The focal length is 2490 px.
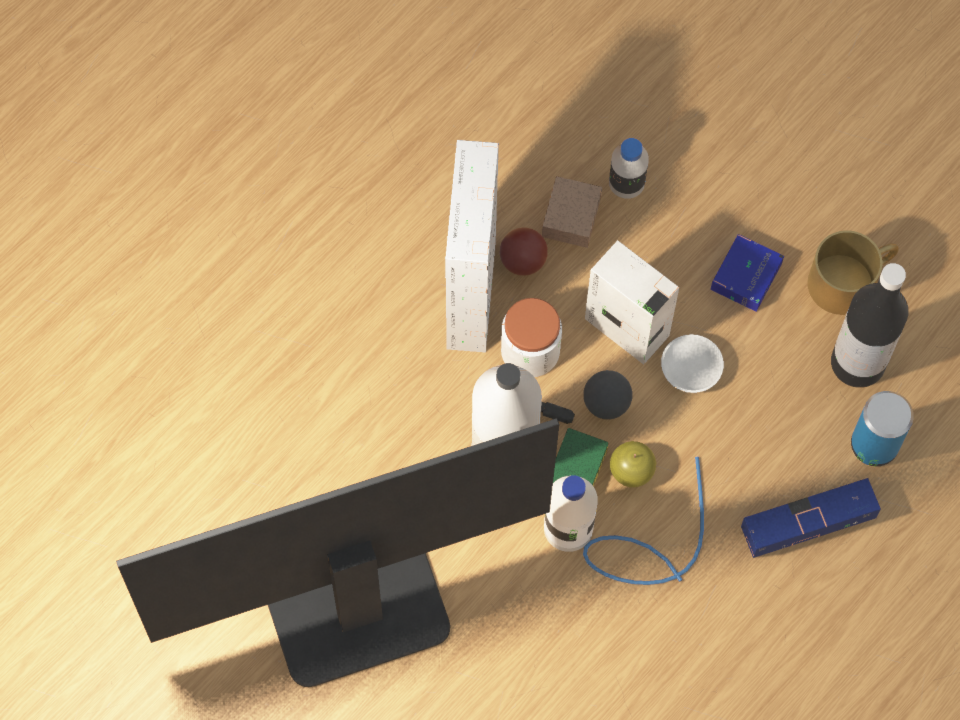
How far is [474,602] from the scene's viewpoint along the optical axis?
3.301 metres

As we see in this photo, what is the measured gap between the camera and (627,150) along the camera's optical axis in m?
3.427

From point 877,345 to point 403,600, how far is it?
0.708 m

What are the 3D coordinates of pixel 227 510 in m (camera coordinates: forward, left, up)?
(3.345, 0.339, -0.202)

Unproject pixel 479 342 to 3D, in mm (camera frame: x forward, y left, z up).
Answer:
(3399, 1, 24)

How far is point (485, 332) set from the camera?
11.037 ft

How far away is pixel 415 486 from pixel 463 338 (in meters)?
0.510

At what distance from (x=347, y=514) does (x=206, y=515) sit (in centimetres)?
46.9

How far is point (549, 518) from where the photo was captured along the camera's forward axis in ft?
10.658

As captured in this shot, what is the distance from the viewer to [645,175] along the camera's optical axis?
11.428 ft

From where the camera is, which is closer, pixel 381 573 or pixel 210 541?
pixel 210 541

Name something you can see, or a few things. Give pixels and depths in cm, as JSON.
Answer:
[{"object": "jar", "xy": [532, 336], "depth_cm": 333.0}]

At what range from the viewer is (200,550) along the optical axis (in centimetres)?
286.4

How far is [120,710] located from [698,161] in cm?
111.3

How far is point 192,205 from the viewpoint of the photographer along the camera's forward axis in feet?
11.519

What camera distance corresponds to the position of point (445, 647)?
327.8 cm

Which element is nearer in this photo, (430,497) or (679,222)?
(430,497)

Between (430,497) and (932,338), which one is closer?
(430,497)
